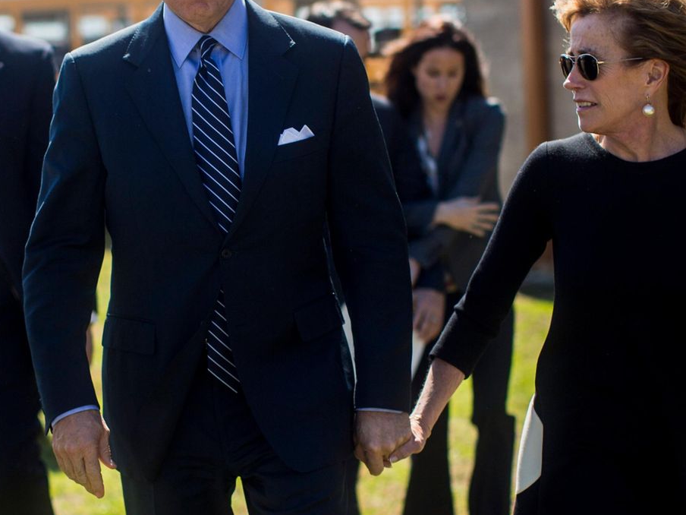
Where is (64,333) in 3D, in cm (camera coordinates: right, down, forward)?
(-65, 18, 310)

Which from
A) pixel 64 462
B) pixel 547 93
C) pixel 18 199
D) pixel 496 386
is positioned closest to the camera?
pixel 64 462

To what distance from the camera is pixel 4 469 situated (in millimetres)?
4311

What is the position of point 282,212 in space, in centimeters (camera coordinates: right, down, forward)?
(-14, -10, 306)

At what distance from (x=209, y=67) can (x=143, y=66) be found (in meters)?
0.15

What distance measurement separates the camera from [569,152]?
3360 millimetres

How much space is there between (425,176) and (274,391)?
103 inches

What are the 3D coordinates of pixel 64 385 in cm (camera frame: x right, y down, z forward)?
(-65, 30, 307)

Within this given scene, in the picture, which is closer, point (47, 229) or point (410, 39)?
point (47, 229)

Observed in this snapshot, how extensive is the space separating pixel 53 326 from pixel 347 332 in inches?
55.0

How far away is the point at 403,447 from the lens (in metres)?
3.11

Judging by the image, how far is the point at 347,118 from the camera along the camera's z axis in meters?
3.15

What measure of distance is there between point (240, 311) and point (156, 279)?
0.21m

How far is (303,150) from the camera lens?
10.1 feet

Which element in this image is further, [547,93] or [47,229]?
[547,93]

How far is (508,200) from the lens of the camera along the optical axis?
3444 mm

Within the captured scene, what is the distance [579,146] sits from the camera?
338cm

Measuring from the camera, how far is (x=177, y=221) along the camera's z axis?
304 centimetres

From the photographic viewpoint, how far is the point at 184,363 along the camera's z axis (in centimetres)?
302

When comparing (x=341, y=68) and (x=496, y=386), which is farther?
(x=496, y=386)

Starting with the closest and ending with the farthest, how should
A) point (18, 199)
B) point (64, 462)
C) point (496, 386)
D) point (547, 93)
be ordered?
point (64, 462), point (18, 199), point (496, 386), point (547, 93)

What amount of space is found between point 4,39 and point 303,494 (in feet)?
7.71

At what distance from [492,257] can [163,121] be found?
3.02ft
